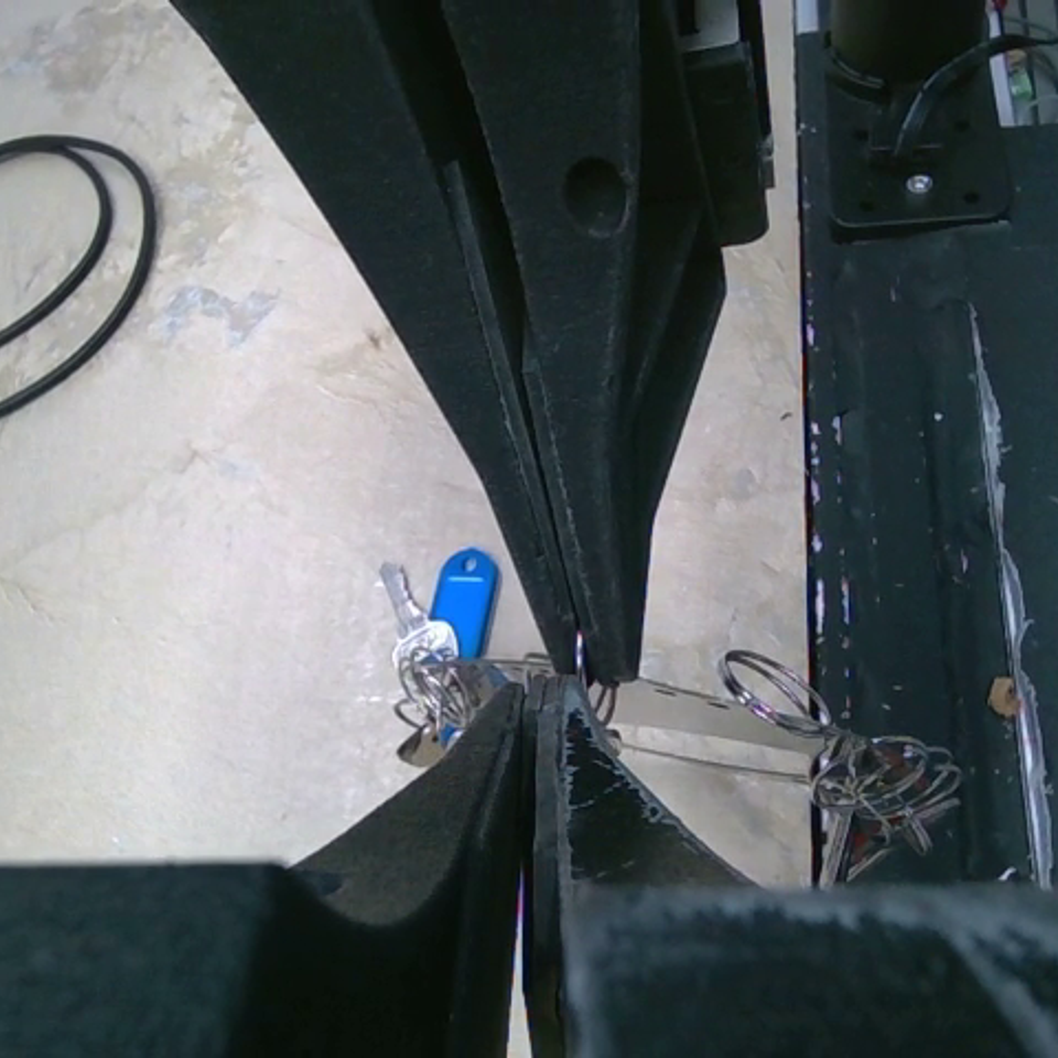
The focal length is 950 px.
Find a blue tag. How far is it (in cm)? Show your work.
Location: (463, 600)
Opposite edges: (456, 632), (476, 548)
Span in the image = √((476 - 456)² + (632 - 548)²) = 86 px
True span ≈ 3.3 cm
Distance from the camera = focal length · true span / span in the image = 950 · 3.3 / 86 = 36.5 cm
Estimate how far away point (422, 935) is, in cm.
5.1
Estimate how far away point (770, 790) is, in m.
0.299
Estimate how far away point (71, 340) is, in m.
0.444
